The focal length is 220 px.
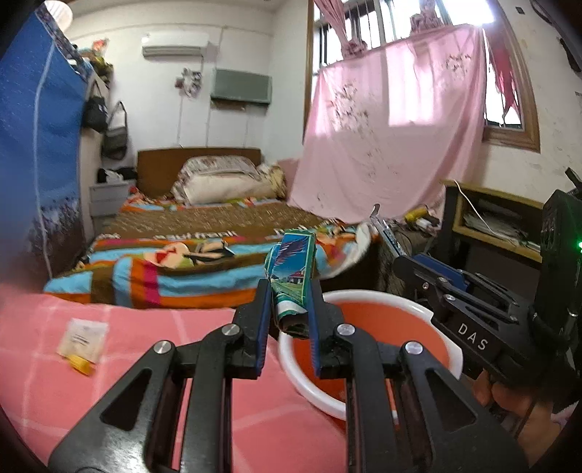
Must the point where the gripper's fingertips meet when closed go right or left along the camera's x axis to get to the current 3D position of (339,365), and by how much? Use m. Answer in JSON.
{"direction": "right", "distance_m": 0.018}

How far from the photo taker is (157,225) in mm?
1112

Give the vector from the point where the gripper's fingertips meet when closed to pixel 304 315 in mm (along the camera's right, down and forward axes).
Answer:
(9, 6, -27)

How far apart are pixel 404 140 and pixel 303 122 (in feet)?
3.399

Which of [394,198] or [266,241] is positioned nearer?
[266,241]

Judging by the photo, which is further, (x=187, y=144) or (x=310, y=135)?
(x=187, y=144)

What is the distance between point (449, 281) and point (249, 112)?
273.8cm

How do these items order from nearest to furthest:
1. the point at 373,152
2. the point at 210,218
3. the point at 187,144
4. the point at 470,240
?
the point at 470,240 → the point at 373,152 → the point at 210,218 → the point at 187,144

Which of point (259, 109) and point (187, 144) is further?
point (259, 109)

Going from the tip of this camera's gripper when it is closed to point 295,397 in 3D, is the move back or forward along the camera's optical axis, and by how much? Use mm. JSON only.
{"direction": "forward", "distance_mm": 50}

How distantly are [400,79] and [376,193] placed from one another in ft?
2.345

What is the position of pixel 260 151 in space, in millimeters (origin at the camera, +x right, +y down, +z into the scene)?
(-321, -960, 2537)

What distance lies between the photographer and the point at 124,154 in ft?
5.929

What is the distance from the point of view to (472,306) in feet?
0.277

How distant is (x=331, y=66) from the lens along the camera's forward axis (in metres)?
1.402

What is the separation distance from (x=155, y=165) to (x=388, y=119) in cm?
212.9

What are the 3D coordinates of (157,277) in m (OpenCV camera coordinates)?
(-0.328, 0.113, 0.490)

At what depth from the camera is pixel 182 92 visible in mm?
1944

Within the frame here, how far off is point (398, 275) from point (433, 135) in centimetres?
104.3

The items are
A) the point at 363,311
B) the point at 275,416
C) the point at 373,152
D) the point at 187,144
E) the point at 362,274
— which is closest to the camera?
the point at 275,416

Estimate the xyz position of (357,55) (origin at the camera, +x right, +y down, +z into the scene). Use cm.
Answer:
(48.8, -122.8, 113.9)

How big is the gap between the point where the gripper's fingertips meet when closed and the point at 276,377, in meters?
0.143

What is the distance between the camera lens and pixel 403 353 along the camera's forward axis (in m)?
0.063

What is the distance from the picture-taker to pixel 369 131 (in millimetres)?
1204

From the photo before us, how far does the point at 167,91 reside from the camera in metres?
1.853

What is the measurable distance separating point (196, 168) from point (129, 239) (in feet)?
4.079

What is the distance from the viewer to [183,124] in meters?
2.072
